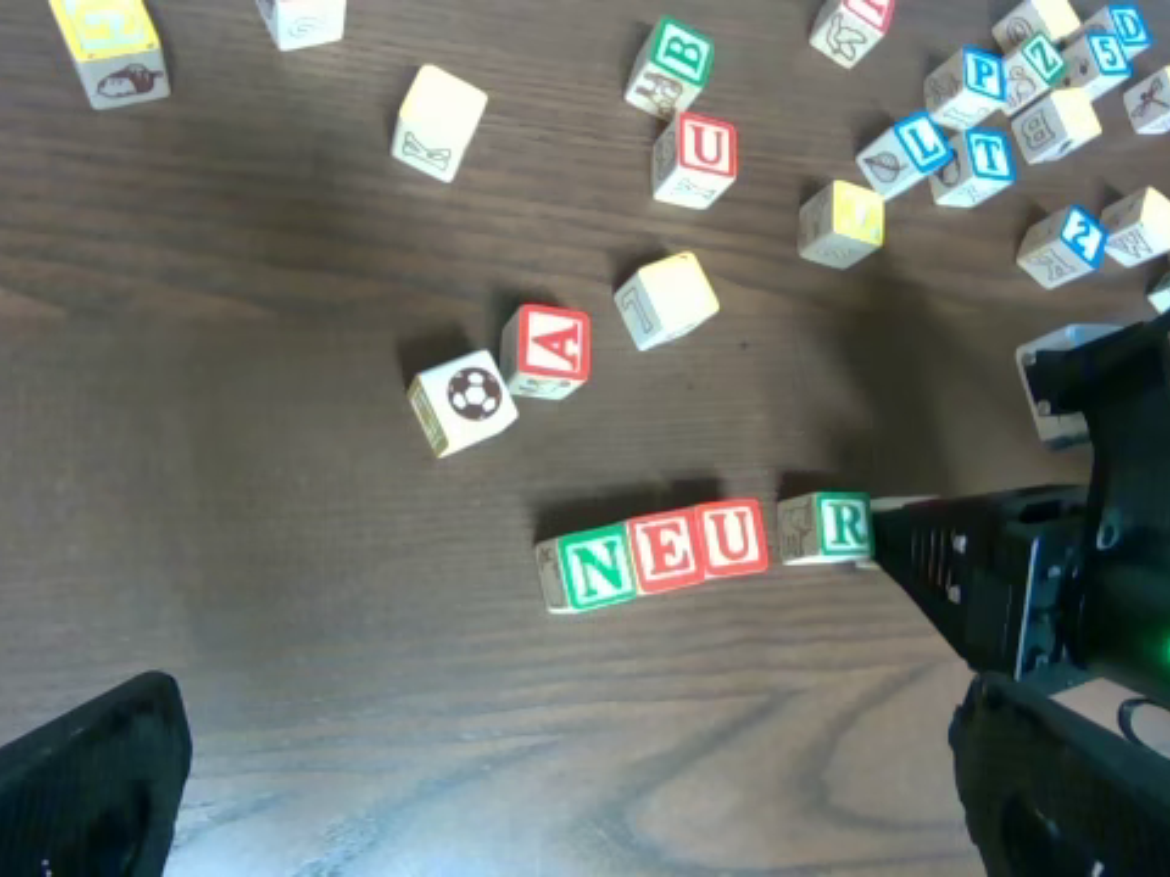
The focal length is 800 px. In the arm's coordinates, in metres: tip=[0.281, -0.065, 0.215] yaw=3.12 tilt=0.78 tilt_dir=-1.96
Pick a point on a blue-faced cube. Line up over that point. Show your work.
Blue-faced cube: at (978, 174)
Where the gripper would land: (362, 671)
Offset right in the picture ≈ 0.303 m
Offset up in the picture ≈ 0.258 m
Picture right, in the arm's axes = (cos(yaw), sin(yaw)) = (cos(3.12), sin(3.12)) = (-1.000, 0.022)
Picture up, in the arm's axes = (-sin(yaw), cos(yaw)) = (-0.022, -1.000)
Move = offset right · picture right + offset up · picture up = 0.303 · (-1.000, 0.022) + 0.258 · (-0.022, -1.000) = (-0.309, -0.251) m
Goal = tip + move = (0.281, -0.065) + (-0.309, -0.251) = (-0.028, -0.316) m
Length of the move = √((-0.309)² + (-0.251)²) = 0.398 m
Already lined up (within 0.02 m)? 0.398 ≥ 0.02, so no
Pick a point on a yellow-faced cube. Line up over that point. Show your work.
Yellow-faced cube: at (842, 210)
Where the gripper would land: (362, 671)
Offset right in the picture ≈ 0.209 m
Offset up in the picture ≈ 0.217 m
Picture right, in the arm's axes = (cos(yaw), sin(yaw)) = (cos(3.12), sin(3.12)) = (-1.000, 0.022)
Picture up, in the arm's axes = (-sin(yaw), cos(yaw)) = (-0.022, -1.000)
Move = offset right · picture right + offset up · picture up = 0.209 · (-1.000, 0.022) + 0.217 · (-0.022, -1.000) = (-0.214, -0.212) m
Goal = tip + move = (0.281, -0.065) + (-0.214, -0.212) = (0.067, -0.277) m
Length of the move = √((-0.214)² + (-0.212)²) = 0.301 m
Already lined up (within 0.02 m)? 0.301 ≥ 0.02, so no
